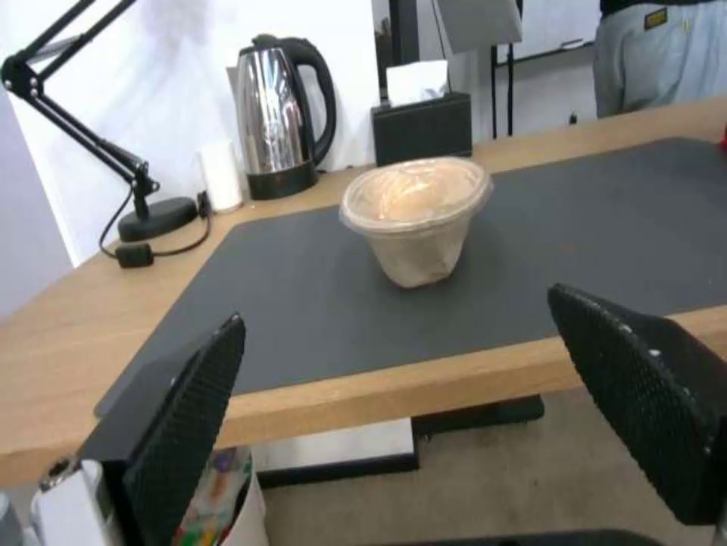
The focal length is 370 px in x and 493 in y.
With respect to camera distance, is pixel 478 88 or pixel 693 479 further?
pixel 478 88

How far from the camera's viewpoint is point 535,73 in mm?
2651

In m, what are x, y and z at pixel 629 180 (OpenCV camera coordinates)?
(0.356, -0.097, 0.490)

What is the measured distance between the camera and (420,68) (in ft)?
2.530

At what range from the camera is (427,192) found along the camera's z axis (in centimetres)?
44.7

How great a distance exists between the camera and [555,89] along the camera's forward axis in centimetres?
267.4

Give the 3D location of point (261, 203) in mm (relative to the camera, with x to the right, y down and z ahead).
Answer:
(-201, -110, 737)

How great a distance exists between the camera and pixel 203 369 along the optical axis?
9.2cm

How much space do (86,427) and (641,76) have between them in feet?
4.605

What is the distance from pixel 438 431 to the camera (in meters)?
1.326

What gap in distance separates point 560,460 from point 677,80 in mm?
910

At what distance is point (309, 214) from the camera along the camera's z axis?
622 millimetres

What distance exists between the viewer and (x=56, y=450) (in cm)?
27.4

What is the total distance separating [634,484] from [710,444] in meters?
1.348

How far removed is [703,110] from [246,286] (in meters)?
0.931

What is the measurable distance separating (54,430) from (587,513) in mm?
1240

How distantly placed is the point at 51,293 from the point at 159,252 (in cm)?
14.8

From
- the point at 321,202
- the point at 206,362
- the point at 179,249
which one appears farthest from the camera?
the point at 321,202

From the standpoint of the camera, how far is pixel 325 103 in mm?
782

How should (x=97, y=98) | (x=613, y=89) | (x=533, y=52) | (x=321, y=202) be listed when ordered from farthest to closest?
1. (x=533, y=52)
2. (x=613, y=89)
3. (x=97, y=98)
4. (x=321, y=202)

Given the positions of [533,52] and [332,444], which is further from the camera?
[533,52]

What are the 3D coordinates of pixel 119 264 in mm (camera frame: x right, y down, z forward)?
(-391, -16, 592)

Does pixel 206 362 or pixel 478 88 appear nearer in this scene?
pixel 206 362
